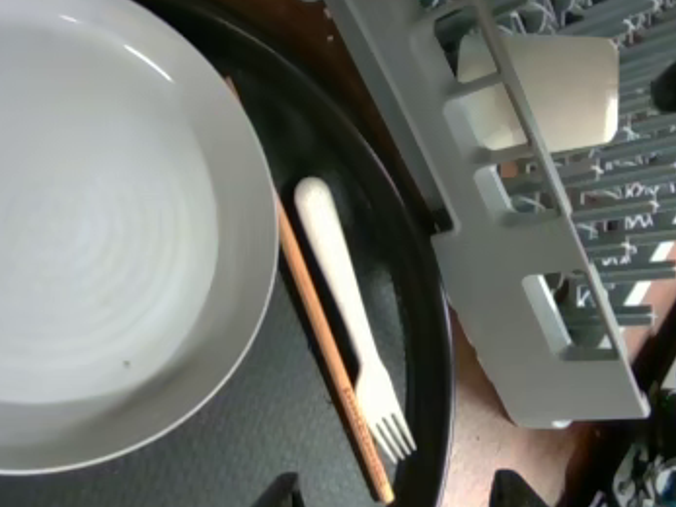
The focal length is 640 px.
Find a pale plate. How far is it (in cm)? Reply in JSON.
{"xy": [26, 211], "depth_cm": 24.5}
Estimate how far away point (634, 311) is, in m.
0.422
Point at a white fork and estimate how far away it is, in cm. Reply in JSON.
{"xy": [312, 199], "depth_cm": 33.1}
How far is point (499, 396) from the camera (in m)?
0.447
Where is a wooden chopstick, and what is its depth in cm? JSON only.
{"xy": [343, 387], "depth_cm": 34.0}
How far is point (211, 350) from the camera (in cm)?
29.1
